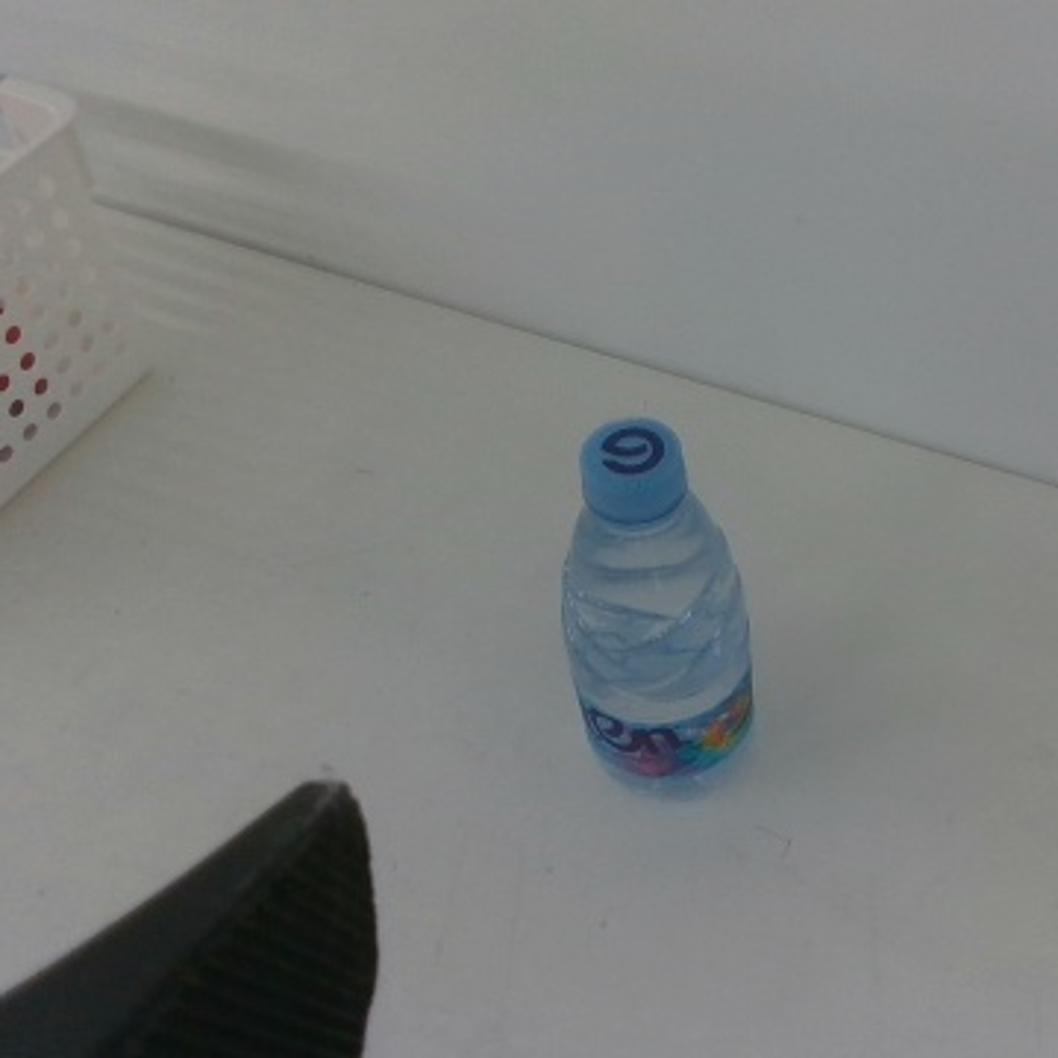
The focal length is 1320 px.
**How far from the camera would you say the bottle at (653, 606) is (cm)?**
approx. 41.6 cm

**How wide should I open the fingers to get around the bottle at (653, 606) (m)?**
approx. 0.060 m

